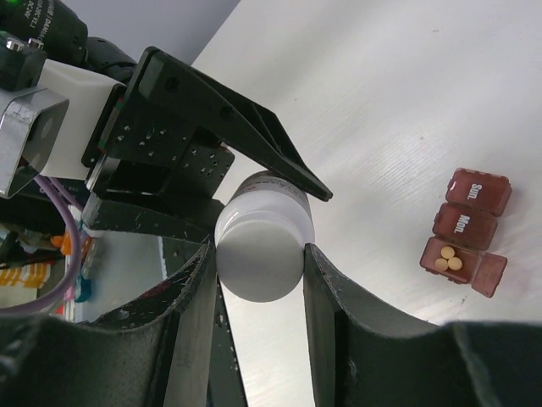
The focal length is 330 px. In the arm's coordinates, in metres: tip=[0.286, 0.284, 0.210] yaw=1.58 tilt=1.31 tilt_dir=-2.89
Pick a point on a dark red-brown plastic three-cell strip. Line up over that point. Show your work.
Dark red-brown plastic three-cell strip: at (477, 197)
Where the gripper would land: (262, 251)
Gap right in the picture ≈ 0.065 m
Gap up in the picture ≈ 0.059 m
Picture right, in the arm's axes = (cos(yaw), sin(yaw)) = (cos(1.58), sin(1.58)) = (-0.009, 1.000)
Picture up, in the arm's axes = (-sin(yaw), cos(yaw)) = (-1.000, -0.009)
Move = gap right · picture right + gap up · picture up = 0.065 · (-0.009, 1.000) + 0.059 · (-1.000, -0.009) = (-0.060, 0.064) m
Target = tip + move = (0.286, 0.284) + (-0.060, 0.064) = (0.226, 0.348) m
Distance to move = √((-0.060)² + 0.064²) = 0.088 m
Lined up to begin with (within 0.02 m)? 0.088 ≥ 0.02, so no
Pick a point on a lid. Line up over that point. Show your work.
Lid: at (486, 280)
Where the gripper would land: (262, 251)
Gap right in the picture ≈ 0.062 m
Gap up in the picture ≈ -0.005 m
Picture right, in the arm's axes = (cos(yaw), sin(yaw)) = (cos(1.58), sin(1.58)) = (-0.009, 1.000)
Picture up, in the arm's axes = (-sin(yaw), cos(yaw)) = (-1.000, -0.009)
Move = gap right · picture right + gap up · picture up = 0.062 · (-0.009, 1.000) + (-0.005) · (-1.000, -0.009) = (0.004, 0.062) m
Target = tip + move = (0.286, 0.284) + (0.004, 0.062) = (0.290, 0.346) m
Distance to move = √(0.004² + 0.062²) = 0.062 m
Lined up to begin with (within 0.02 m)? 0.062 ≥ 0.02, so no
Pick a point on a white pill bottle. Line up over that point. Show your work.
White pill bottle: at (264, 229)
Where the gripper would land: (262, 251)
Gap right in the picture ≈ 0.010 m
Gap up in the picture ≈ 0.006 m
Picture right, in the arm's axes = (cos(yaw), sin(yaw)) = (cos(1.58), sin(1.58)) = (-0.009, 1.000)
Picture up, in the arm's axes = (-sin(yaw), cos(yaw)) = (-1.000, -0.009)
Move = gap right · picture right + gap up · picture up = 0.010 · (-0.009, 1.000) + 0.006 · (-1.000, -0.009) = (-0.006, 0.010) m
Target = tip + move = (0.286, 0.284) + (-0.006, 0.010) = (0.280, 0.294) m
Distance to move = √((-0.006)² + 0.010²) = 0.012 m
Lined up to begin with (within 0.02 m)? 0.012 < 0.02, so yes
